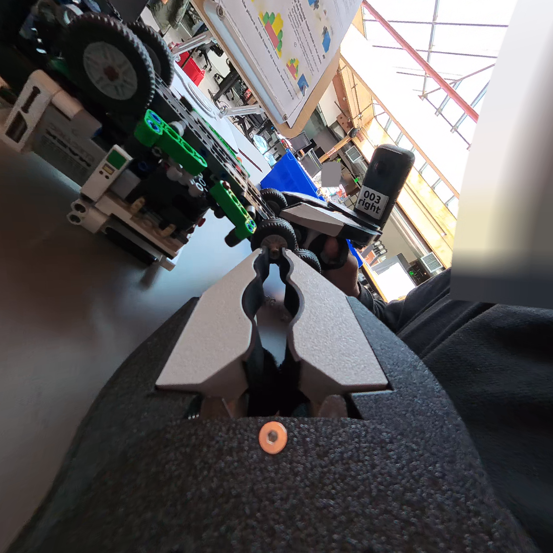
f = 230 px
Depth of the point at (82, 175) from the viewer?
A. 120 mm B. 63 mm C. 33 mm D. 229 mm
A. 120 mm
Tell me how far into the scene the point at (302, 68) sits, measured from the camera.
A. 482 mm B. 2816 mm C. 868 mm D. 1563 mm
A. 482 mm
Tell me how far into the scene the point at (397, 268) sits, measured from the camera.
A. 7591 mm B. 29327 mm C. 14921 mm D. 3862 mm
D. 3862 mm
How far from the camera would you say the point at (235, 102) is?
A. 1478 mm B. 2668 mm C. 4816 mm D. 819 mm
C. 4816 mm
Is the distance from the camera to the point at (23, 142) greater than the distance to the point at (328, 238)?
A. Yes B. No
B. No
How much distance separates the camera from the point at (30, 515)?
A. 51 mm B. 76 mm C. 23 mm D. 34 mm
B. 76 mm
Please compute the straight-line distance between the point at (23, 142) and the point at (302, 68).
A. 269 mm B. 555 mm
B. 555 mm
